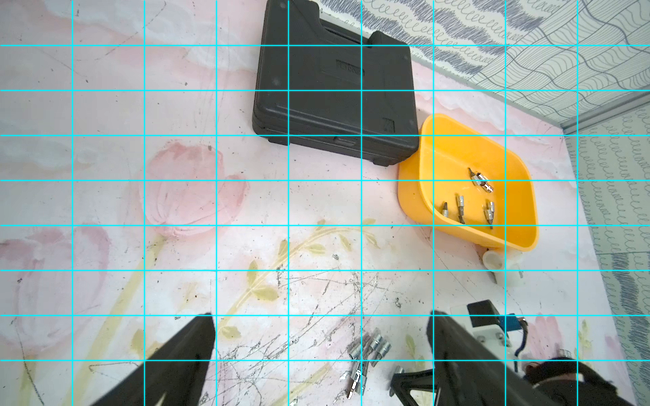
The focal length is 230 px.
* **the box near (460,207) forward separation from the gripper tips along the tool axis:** 28.9 cm
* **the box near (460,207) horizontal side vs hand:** right
